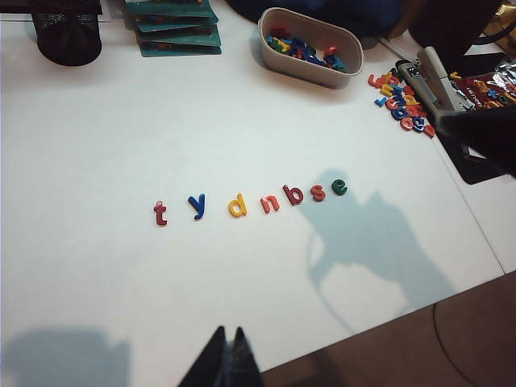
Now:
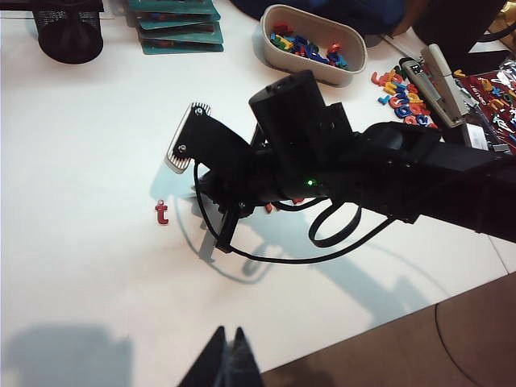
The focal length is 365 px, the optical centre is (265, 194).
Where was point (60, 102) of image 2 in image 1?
[58, 104]
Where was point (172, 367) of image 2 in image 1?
[171, 367]
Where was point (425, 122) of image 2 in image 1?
[421, 123]
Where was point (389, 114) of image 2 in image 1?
[386, 116]
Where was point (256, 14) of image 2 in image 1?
[254, 17]
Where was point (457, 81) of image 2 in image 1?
[453, 83]
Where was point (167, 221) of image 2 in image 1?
[165, 222]
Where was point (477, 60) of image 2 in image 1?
[472, 62]
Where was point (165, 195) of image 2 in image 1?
[164, 196]
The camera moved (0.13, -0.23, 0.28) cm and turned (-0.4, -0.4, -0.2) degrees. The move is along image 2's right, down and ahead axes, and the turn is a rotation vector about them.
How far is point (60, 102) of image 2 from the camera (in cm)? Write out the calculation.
Match in image 1: (58, 104)
Lens distortion: small
Without the rotation = (58, 104) rotated by (0.4, 0.4, 0.2) degrees = (61, 101)
Parallax in x = 61 - 60 = 1 px, too small to triangulate
Depth by eye ≈ 48.9 cm
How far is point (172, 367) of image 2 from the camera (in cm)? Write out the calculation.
Match in image 1: (171, 367)
Lens distortion: small
Without the rotation = (171, 367) rotated by (0.4, 0.4, 0.2) degrees = (173, 363)
Parallax in y = 363 - 367 = -4 px, too small to triangulate
Depth by eye ≈ 39.6 cm
